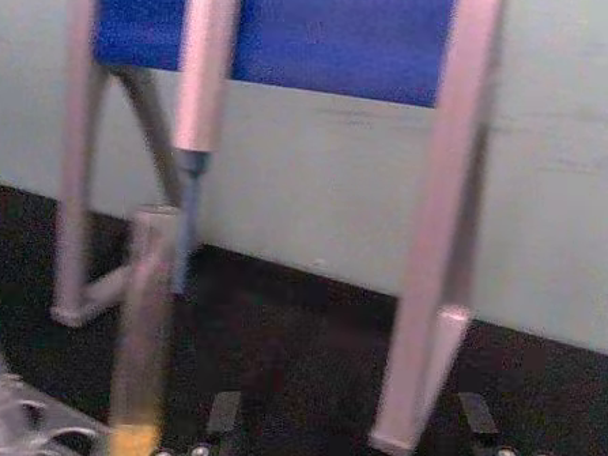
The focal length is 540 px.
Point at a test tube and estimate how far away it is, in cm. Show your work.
Pixel: (142, 349)
Endpoints: (112, 383), (162, 388)
Apparent size = √((162 - 112)² + (388 - 383)²) = 50 px
Physical size ≈ 2.0 cm
Depth = focal length · physical size / apparent size = 540 · 2.0 / 50 = 21.6 cm
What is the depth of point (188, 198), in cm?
34.8
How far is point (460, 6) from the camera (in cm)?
26.8
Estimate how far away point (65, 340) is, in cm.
41.7
